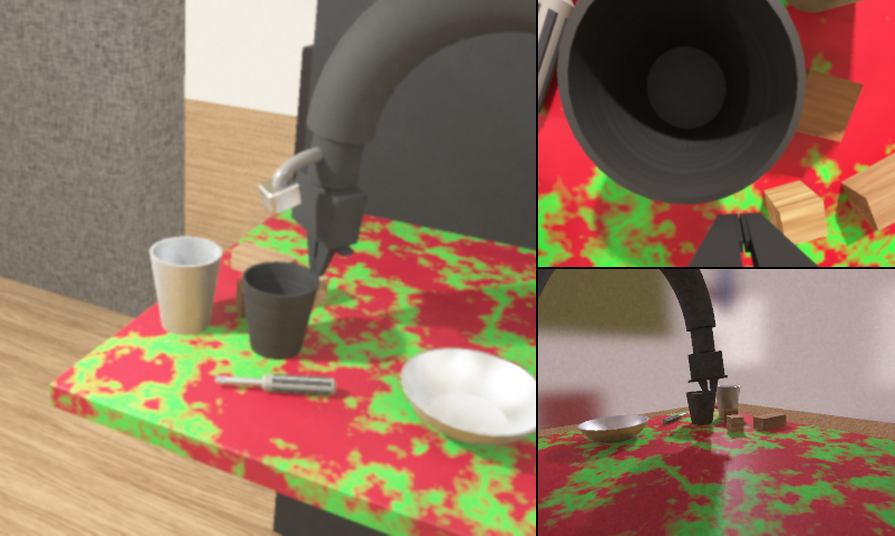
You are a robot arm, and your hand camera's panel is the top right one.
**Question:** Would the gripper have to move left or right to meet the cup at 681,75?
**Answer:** Left.

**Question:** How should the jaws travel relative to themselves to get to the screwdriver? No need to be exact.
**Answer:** Left: 4 in; up: 3 in; forward: 2 in.

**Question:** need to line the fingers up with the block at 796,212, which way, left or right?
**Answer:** Right.

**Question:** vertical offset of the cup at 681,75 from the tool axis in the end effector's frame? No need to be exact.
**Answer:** Up: 3 in.

